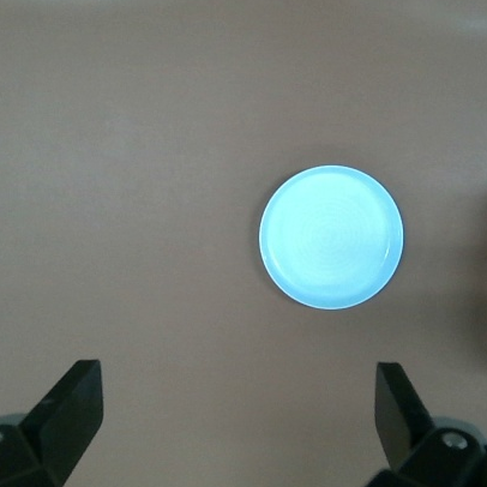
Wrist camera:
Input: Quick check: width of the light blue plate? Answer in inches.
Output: 7 inches
